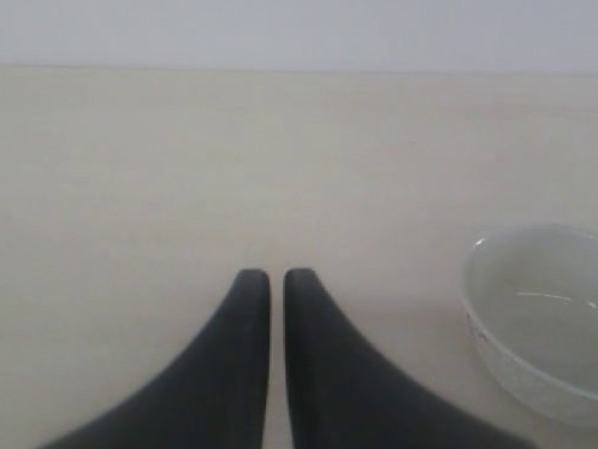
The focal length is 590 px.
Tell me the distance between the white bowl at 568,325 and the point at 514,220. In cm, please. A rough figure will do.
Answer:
~11 cm.
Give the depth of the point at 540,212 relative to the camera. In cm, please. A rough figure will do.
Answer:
~46 cm.
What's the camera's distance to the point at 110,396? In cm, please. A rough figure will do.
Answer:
~32 cm.
